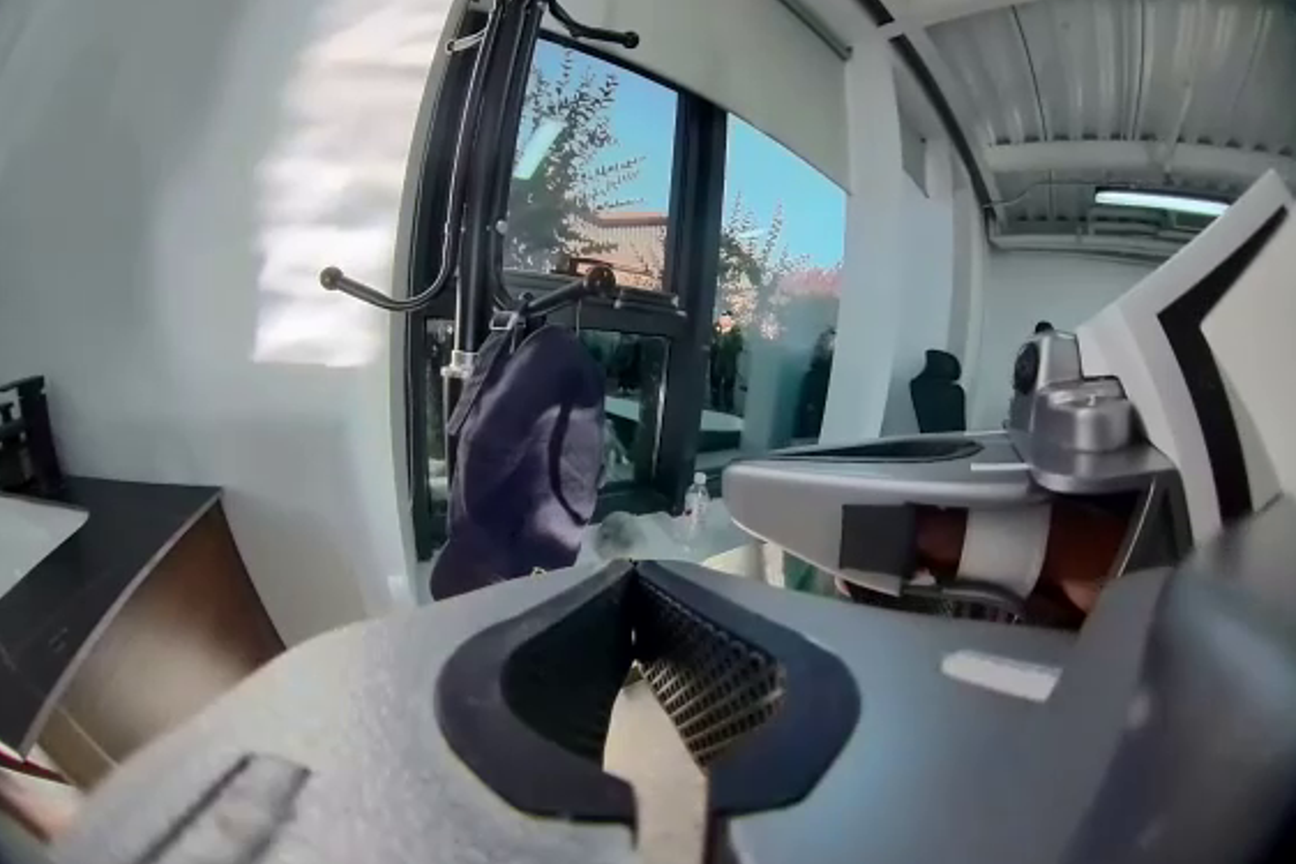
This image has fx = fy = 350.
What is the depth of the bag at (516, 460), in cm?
23.3
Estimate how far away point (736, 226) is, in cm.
106.3
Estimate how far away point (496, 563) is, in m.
0.237
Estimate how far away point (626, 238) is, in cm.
94.2
